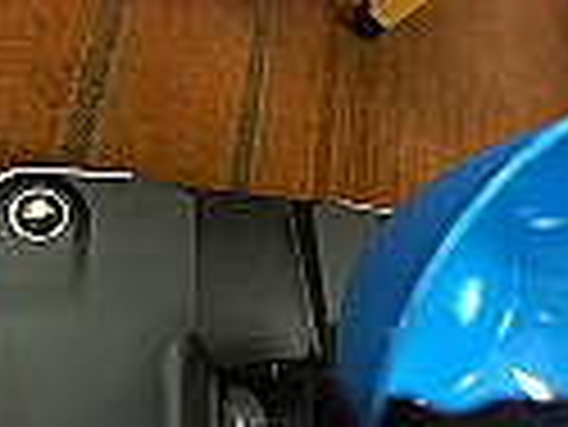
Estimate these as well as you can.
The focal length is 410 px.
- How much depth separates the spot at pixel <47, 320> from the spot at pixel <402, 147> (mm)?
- 826 mm
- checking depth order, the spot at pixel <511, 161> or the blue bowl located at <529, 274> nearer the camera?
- the spot at pixel <511, 161>
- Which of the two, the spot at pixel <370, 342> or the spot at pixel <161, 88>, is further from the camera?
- the spot at pixel <161, 88>
